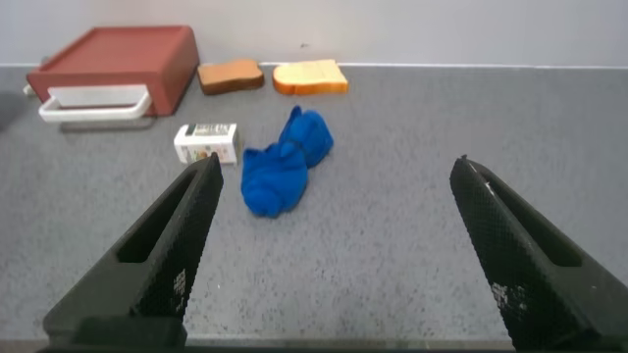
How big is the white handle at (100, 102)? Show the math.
Real size ≈ 15.7 cm
Endpoints: (41, 105), (151, 101)
Size in the image = √((151 - 41)² + (105 - 101)²) = 110 px
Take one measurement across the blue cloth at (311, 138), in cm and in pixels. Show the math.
Real size ≈ 6.7 cm
Endpoints: (285, 126), (329, 147)
Size in the image = √((329 - 285)² + (147 - 126)²) = 49 px
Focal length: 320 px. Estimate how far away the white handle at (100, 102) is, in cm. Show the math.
Distance from the camera = focal length · real size / size in the image = 320 · 15.7 / 110 = 45.7 cm
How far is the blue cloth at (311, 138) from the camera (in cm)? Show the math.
Distance from the camera = focal length · real size / size in the image = 320 · 6.7 / 49 = 43.8 cm
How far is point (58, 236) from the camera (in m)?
0.351
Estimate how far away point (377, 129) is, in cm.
49.9
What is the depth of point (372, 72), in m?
0.651
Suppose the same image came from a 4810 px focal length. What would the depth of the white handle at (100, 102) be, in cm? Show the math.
Distance from the camera = focal length · real size / size in the image = 4810 · 15.7 / 110 = 686.5 cm
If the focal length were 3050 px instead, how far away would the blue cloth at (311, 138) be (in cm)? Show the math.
Distance from the camera = focal length · real size / size in the image = 3050 · 6.7 / 49 = 417.0 cm
